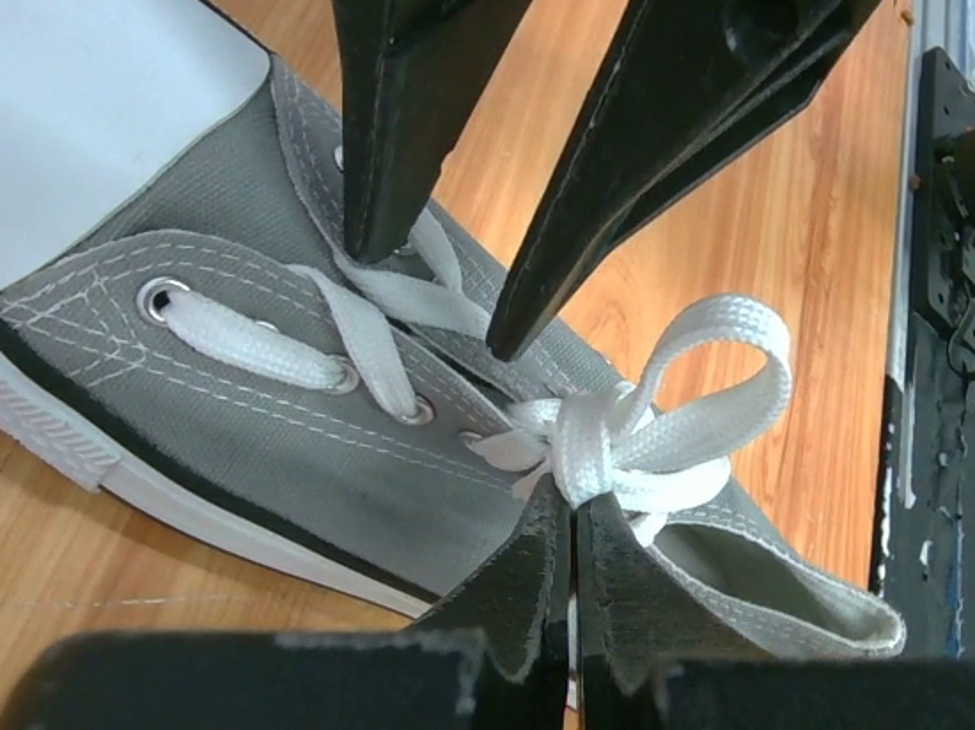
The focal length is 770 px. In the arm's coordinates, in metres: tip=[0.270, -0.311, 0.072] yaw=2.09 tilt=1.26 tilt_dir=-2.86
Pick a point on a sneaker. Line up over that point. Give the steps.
Sneaker: pixel (80, 162)
Spot straight below the gripper: (486, 509)
Offset right in the picture ~ -0.088 m
Offset up in the picture ~ 0.045 m
Picture right, in the arm's axes = (cos(yaw), sin(yaw)) = (cos(2.09), sin(2.09)) = (-0.496, 0.868)
Picture up, in the arm's axes = (-sin(yaw), cos(yaw)) = (-0.868, -0.496)
Move = offset right * picture right + offset up * picture up = -0.088 * (-0.496, 0.868) + 0.045 * (-0.868, -0.496) = (0.005, -0.099) m
New position = tip + move = (0.270, -0.311) + (0.005, -0.099) = (0.275, -0.410) m
Distance to move = sqrt(0.005**2 + (-0.099)**2) = 0.099 m
Already lined up (within 0.02 m)? 0.099 >= 0.02, so no
